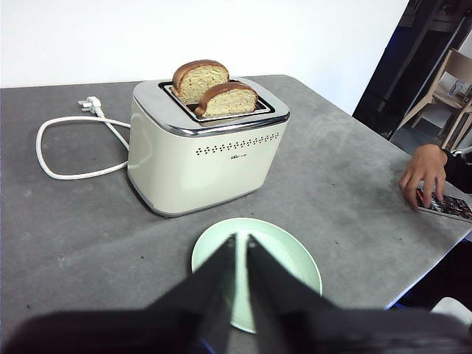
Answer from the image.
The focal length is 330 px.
- To grab the toaster at <203, 152>, do I steer left or right?
- Left
